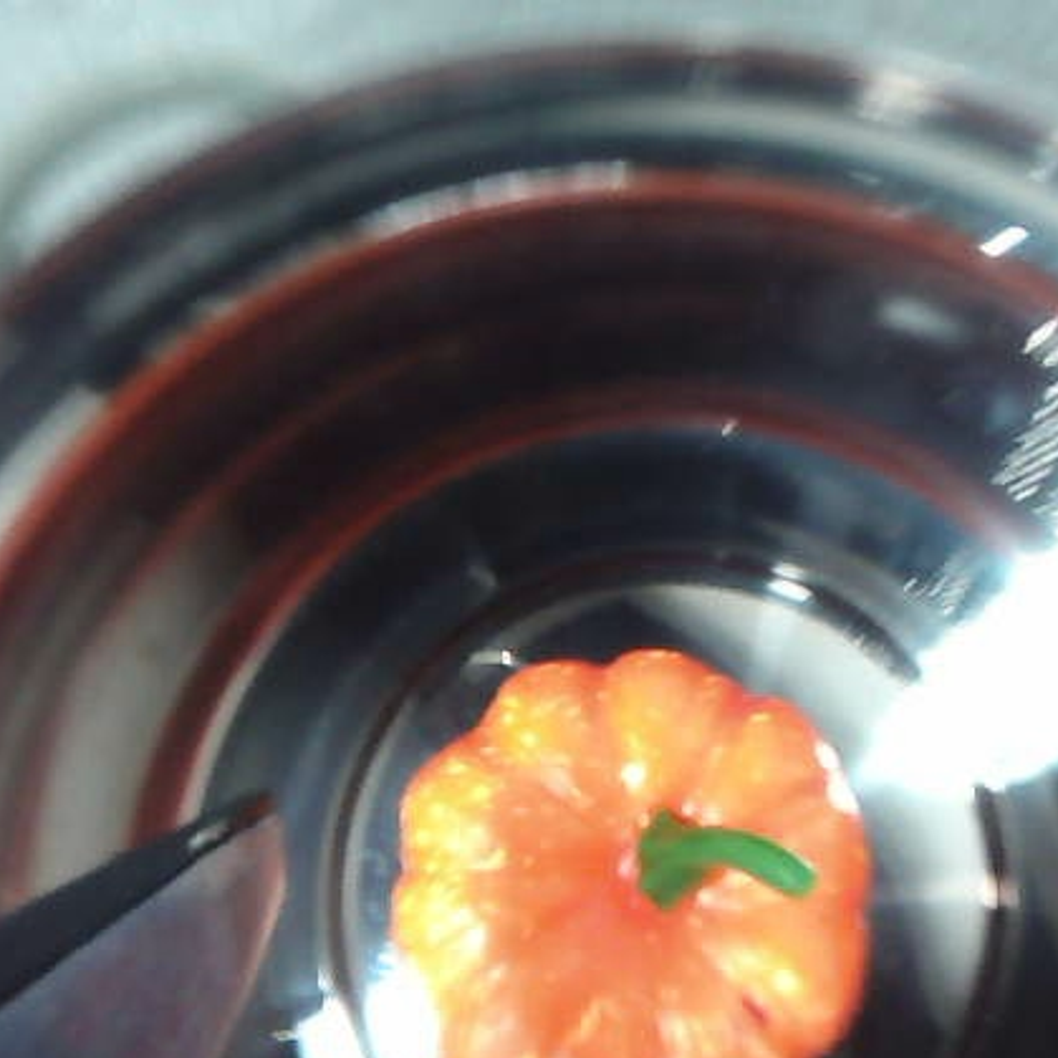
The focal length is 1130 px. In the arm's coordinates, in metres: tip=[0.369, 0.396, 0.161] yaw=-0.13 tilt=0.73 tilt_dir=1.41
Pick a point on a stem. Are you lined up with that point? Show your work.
Stem: at (680, 852)
Where the gripper would land if it went straight down: (673, 862)
Gap right in the picture ≈ 0.002 m
Gap up in the picture ≈ 0.002 m
Picture right, in the arm's axes = (cos(yaw), sin(yaw)) = (cos(-0.13), sin(-0.13)) = (0.992, -0.130)
Picture up, in the arm's axes = (-sin(yaw), cos(yaw)) = (0.130, 0.992)
Move = gap right × picture right + gap up × picture up = 0.002 × (0.992, -0.130) + 0.002 × (0.130, 0.992) = (0.002, 0.002) m
Goal = tip + move = (0.369, 0.396) + (0.002, 0.002) = (0.371, 0.398) m
Length of the move = √(0.002² + 0.002²) = 0.003 m
Lined up (within 0.02 m)? 0.003 < 0.02, so yes
